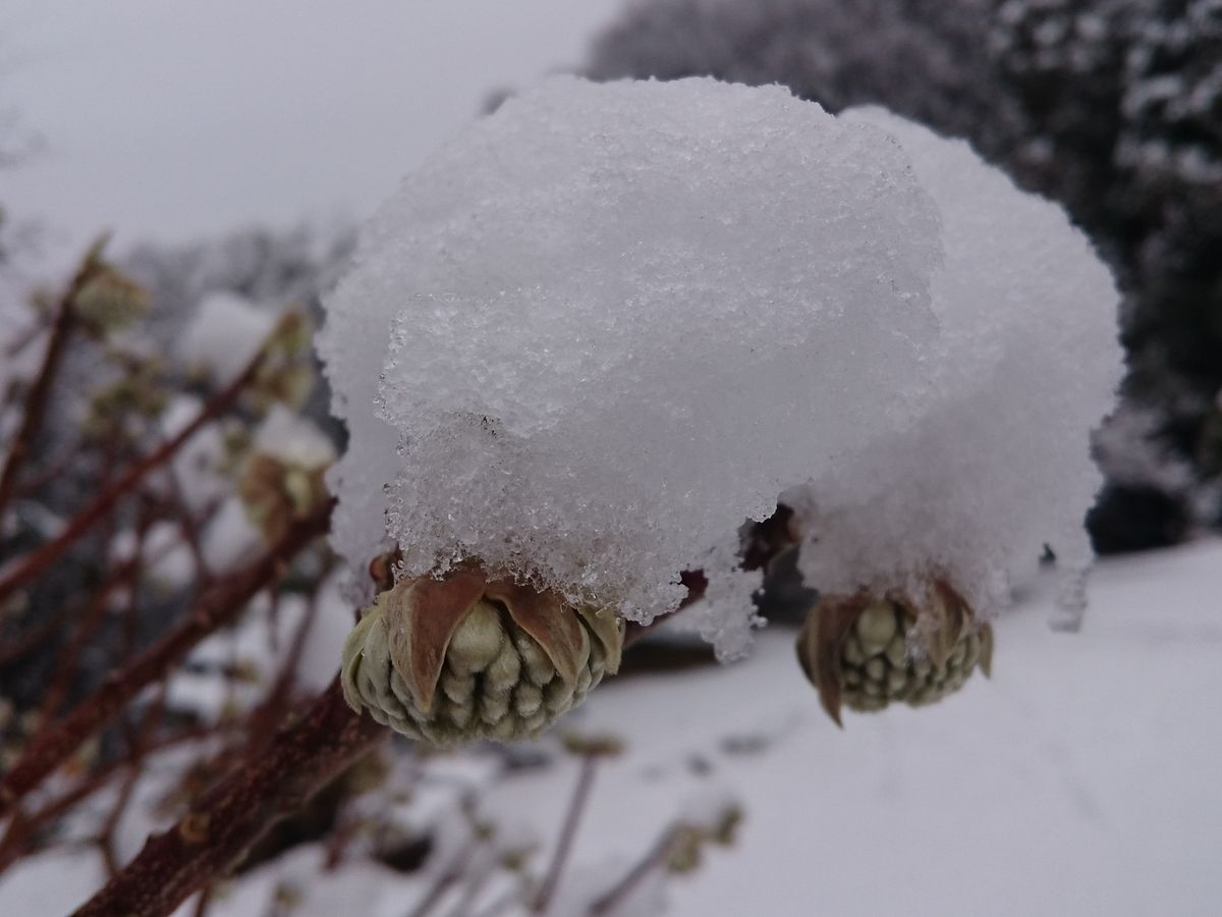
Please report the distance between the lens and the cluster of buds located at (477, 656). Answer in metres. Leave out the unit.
0.086

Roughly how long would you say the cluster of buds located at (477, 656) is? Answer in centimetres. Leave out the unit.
2.3

